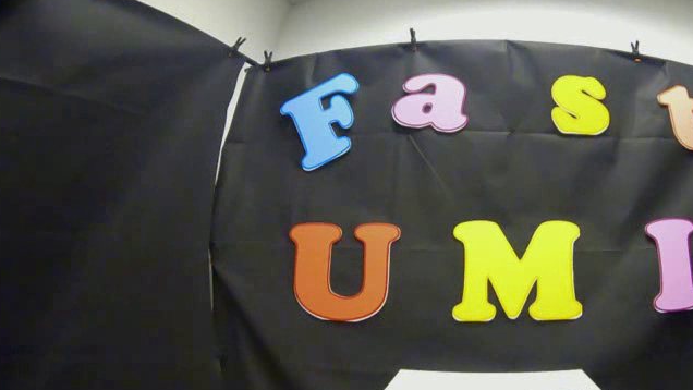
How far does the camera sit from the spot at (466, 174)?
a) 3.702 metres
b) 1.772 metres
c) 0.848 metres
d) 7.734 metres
c)

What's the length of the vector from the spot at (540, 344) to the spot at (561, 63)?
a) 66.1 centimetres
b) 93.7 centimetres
b)

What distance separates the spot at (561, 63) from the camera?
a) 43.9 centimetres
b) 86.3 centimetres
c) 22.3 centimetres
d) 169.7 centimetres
b)

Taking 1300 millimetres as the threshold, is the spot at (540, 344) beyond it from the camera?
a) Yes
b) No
b)

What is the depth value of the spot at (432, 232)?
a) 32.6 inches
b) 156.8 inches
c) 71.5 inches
a)

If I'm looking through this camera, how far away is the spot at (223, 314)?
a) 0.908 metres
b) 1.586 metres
a)

